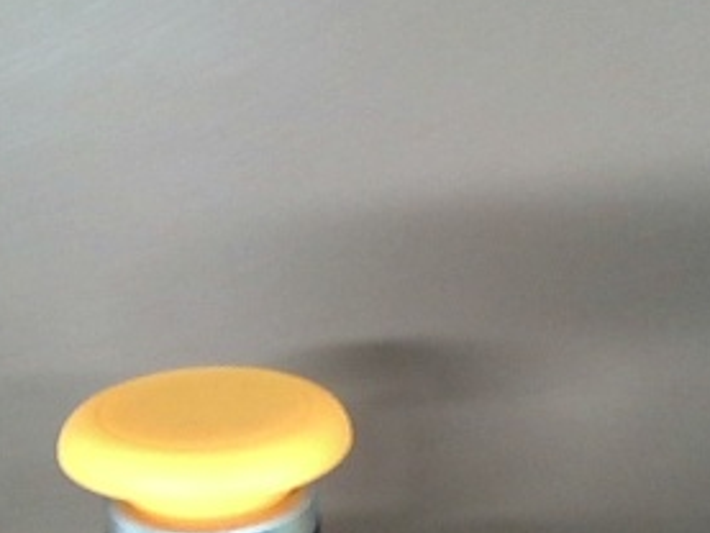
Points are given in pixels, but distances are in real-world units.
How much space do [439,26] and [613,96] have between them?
0.036m

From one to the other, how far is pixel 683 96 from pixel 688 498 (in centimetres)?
8.1

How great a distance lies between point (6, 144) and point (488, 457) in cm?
11.8

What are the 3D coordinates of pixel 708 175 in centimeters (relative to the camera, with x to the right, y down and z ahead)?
(6.8, -1.7, 19.5)

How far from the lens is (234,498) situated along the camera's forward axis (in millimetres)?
118

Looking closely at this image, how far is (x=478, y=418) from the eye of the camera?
0.204m

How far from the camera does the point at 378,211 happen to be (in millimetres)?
200

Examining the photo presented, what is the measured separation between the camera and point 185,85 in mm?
199

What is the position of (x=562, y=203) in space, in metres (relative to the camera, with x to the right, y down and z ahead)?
(0.041, -0.012, 0.198)

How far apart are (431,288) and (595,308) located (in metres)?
0.033

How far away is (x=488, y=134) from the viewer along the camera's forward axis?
19.7cm

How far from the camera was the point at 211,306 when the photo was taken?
204mm

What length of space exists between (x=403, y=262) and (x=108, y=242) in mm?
61

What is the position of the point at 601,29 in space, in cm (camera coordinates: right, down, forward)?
(4.7, -4.5, 19.3)

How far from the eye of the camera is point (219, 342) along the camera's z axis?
0.205 m

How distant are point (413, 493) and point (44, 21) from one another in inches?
4.82

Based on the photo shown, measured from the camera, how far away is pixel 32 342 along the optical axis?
207 mm

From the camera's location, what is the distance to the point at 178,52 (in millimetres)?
198
